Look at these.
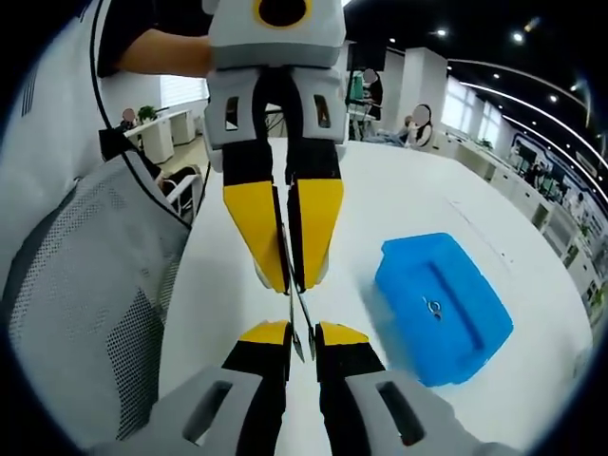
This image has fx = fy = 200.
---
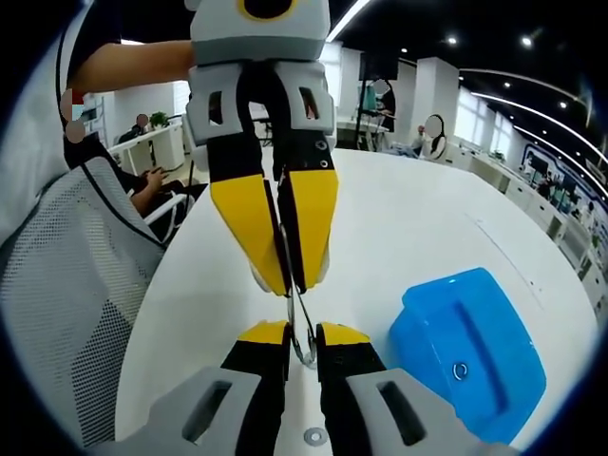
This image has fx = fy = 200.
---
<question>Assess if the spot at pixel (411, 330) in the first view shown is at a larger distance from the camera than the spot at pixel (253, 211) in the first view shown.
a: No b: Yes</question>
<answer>b</answer>
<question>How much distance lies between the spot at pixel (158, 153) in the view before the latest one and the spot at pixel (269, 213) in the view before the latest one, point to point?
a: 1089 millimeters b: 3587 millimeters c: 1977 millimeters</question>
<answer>b</answer>
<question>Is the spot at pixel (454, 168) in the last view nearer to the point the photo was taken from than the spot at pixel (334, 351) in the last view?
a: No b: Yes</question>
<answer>a</answer>
